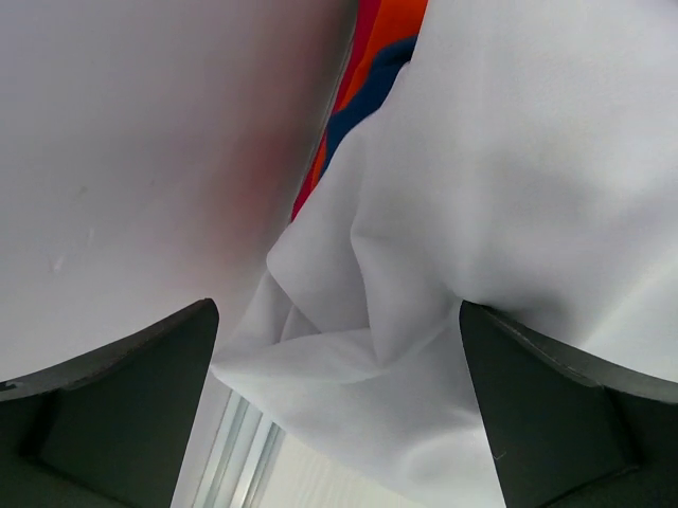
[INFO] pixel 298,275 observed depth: 156 mm
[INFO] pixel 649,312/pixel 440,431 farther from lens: pixel 440,431
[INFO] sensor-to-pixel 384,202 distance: 130 mm
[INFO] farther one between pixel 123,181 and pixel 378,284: pixel 123,181
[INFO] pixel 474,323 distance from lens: 131 mm
